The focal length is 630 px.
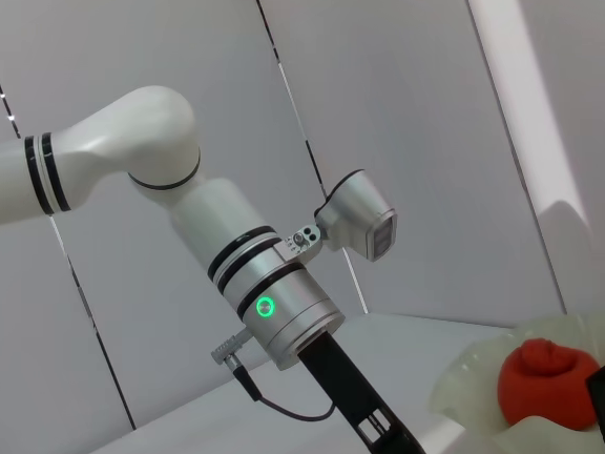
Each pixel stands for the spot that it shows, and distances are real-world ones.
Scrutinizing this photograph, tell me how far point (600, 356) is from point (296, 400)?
35.7cm

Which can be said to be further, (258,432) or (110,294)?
(110,294)

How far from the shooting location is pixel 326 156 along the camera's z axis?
1.013 m

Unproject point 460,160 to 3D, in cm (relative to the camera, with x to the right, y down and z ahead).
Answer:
(18.8, -8.0, 76.1)

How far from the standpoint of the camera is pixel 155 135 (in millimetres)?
402

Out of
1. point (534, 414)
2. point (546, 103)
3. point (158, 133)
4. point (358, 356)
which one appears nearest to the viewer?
point (158, 133)

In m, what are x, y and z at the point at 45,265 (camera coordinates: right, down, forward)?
(-0.352, 0.053, 0.877)

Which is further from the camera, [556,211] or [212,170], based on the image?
[212,170]

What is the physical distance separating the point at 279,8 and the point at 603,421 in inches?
31.11

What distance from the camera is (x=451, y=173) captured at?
0.781m

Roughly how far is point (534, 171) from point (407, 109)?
19.8cm

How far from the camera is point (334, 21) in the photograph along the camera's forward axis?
2.879ft

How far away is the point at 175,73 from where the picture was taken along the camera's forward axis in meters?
0.955

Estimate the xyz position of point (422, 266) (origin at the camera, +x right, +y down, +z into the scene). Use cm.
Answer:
(16.9, 5.5, 89.7)

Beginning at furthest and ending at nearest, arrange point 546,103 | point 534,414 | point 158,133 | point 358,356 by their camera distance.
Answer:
point 358,356
point 546,103
point 534,414
point 158,133

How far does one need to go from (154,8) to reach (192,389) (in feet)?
1.867

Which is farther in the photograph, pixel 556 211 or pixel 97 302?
pixel 97 302

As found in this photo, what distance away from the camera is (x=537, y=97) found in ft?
2.097

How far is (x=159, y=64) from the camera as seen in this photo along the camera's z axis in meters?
0.944

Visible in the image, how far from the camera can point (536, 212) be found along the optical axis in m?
0.692

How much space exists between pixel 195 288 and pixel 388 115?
38.6 centimetres

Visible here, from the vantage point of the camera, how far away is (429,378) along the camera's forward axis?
28.15 inches

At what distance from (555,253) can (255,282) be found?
0.401 m
